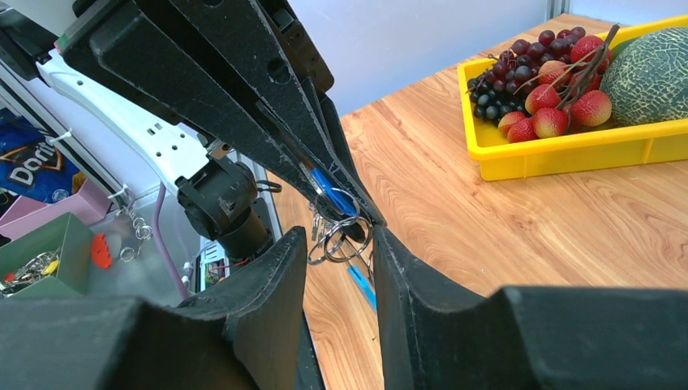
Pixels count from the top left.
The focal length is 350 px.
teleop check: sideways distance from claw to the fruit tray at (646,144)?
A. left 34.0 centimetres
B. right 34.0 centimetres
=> B.
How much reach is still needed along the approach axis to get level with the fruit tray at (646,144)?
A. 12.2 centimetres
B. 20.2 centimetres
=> B.
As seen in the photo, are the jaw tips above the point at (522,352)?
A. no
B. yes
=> B.
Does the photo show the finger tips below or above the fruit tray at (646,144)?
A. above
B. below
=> B.
